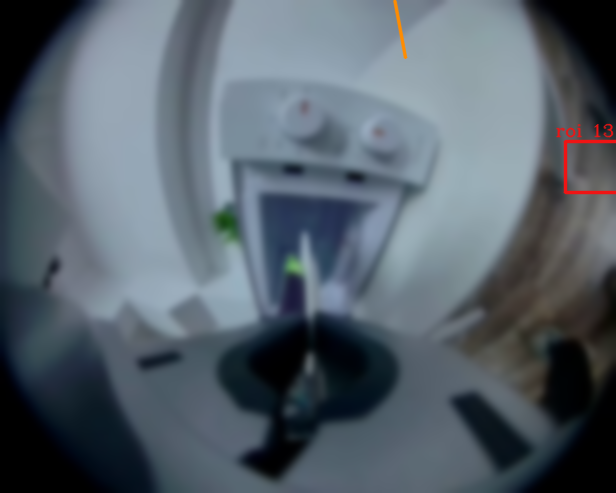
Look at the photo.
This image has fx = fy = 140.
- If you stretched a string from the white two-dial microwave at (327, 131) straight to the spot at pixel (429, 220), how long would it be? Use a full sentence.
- The 3D distance between the white two-dial microwave at (327, 131) and the spot at pixel (429, 220) comes to 15.7 centimetres.
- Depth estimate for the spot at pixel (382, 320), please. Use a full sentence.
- The camera is separated from the spot at pixel (382, 320) by 22.9 centimetres.
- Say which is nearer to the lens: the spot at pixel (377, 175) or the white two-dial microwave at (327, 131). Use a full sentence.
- Looking at the spot at pixel (377, 175) and the white two-dial microwave at (327, 131), the camera sits closer to the white two-dial microwave at (327, 131).
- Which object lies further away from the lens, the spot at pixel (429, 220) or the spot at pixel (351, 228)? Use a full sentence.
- In terms of distance to the camera, between the spot at pixel (429, 220) and the spot at pixel (351, 228) the larger belongs to the spot at pixel (351, 228).
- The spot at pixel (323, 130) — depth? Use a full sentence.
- From the viewpoint of this photo, the spot at pixel (323, 130) is 11.7 centimetres away.
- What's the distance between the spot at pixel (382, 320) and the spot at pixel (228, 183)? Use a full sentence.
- The estimated distance from the spot at pixel (228, 183) to the spot at pixel (382, 320) is 74.5 centimetres.
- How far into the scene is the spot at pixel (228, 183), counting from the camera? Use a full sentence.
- From the look of it, the spot at pixel (228, 183) is 58.7 centimetres from the camera.
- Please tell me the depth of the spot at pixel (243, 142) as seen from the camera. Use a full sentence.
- Seen from the camera, the spot at pixel (243, 142) lies at a depth of 11.6 centimetres.
